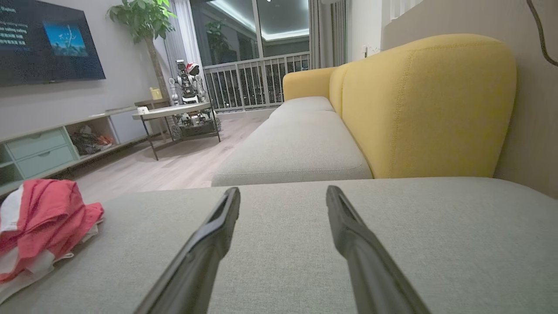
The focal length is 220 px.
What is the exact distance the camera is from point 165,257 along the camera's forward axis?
327mm

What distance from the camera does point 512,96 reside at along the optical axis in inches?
17.55

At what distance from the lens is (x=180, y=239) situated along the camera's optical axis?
14.35 inches

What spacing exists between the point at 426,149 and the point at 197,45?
12.003ft

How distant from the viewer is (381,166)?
0.62 meters

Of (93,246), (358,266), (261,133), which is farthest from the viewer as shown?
(261,133)

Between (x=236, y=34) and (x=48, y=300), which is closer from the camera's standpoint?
(x=48, y=300)

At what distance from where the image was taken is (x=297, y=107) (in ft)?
5.94

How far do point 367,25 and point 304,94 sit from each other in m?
0.94

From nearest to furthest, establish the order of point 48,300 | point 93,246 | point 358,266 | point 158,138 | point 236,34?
1. point 358,266
2. point 48,300
3. point 93,246
4. point 158,138
5. point 236,34

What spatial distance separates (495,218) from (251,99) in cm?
353.2

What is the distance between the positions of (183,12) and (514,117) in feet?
12.68

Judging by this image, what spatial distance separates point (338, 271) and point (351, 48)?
2804 millimetres

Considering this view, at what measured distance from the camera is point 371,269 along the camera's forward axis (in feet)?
0.21

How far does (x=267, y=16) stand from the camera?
3166 millimetres

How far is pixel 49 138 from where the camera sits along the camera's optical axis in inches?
63.77

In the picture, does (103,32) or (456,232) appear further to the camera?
(103,32)

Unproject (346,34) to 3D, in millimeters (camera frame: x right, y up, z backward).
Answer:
(904, 1637, -2860)

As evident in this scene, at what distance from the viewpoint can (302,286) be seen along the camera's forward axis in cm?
25.6

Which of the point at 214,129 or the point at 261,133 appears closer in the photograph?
the point at 261,133

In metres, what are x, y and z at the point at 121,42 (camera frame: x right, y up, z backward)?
(-1.895, 1.383, -2.529)

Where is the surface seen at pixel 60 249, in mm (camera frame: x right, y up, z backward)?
(-359, -152, -337)

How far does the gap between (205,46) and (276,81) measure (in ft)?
4.20
